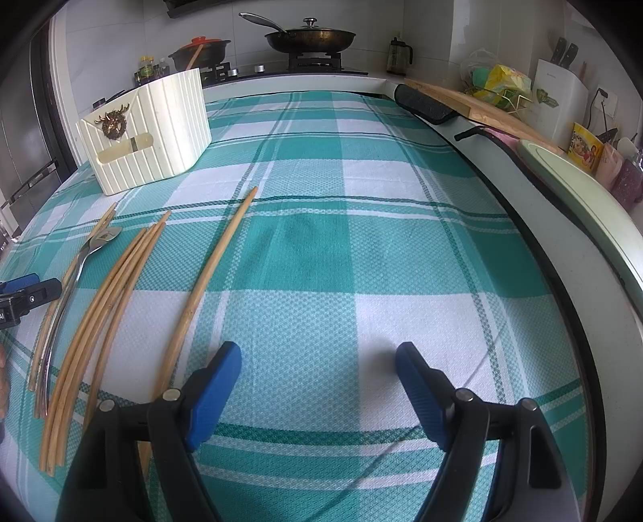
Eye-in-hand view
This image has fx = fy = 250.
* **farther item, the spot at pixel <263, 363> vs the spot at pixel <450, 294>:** spot at pixel <450, 294>
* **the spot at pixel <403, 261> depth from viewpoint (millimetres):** 155
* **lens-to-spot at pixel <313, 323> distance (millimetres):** 128
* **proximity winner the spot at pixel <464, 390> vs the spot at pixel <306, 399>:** spot at pixel <464, 390>
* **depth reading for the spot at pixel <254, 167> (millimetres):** 242
